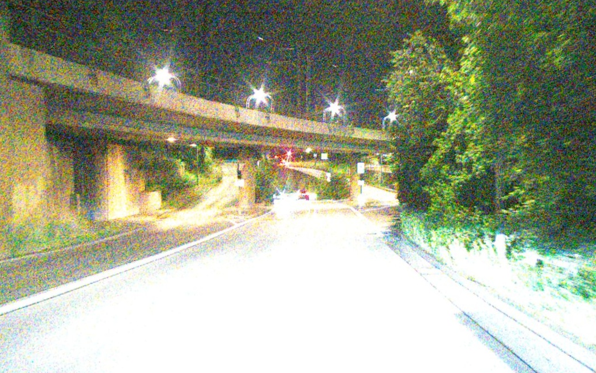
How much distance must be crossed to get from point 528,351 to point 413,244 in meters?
20.3

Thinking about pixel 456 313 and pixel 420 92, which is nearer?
pixel 456 313

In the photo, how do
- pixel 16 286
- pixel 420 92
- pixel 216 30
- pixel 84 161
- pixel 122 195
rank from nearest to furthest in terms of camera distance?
pixel 16 286, pixel 420 92, pixel 84 161, pixel 122 195, pixel 216 30

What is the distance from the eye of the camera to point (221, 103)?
193 ft

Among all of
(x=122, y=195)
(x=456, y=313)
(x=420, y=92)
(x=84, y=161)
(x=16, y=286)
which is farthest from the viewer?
(x=122, y=195)

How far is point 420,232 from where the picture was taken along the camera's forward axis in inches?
1195

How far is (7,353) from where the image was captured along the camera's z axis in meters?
9.74

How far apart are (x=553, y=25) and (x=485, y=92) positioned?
1.35 metres

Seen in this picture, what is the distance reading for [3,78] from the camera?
2926 centimetres

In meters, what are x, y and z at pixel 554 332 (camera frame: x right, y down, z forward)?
(2.93, 1.59, 10.46)

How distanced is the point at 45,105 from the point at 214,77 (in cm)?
2376

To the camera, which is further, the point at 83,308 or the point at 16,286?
the point at 16,286

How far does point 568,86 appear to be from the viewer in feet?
34.7

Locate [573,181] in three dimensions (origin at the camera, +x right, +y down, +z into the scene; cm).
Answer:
(372, -7, 1240)

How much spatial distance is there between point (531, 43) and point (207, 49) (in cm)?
5913

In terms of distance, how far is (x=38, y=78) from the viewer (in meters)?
32.9

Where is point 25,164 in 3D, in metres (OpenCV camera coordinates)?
(-9.28, -0.72, 32.41)

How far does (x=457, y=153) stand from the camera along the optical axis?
23.1m

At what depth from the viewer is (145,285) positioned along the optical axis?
1720cm

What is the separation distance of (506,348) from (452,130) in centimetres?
1312

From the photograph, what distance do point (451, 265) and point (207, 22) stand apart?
51.4 metres

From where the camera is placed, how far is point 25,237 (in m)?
25.8

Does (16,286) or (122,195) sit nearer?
(16,286)
